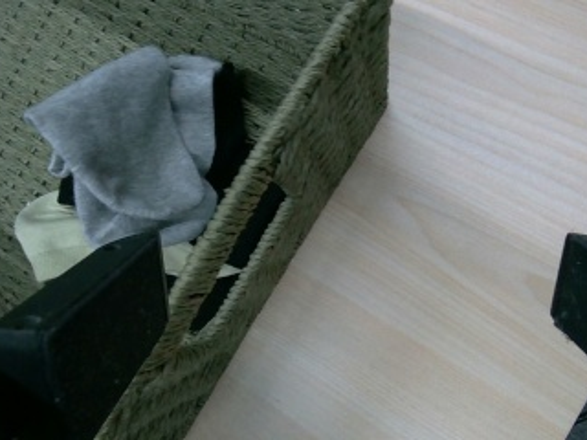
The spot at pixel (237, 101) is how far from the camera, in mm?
250 mm

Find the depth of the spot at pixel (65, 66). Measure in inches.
12.1 in

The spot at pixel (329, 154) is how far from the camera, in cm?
19.7 cm

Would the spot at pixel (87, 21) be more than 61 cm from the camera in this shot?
nope

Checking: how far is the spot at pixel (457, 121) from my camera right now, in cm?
23.7 cm

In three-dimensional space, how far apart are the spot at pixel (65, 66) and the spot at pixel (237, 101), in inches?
6.0 in

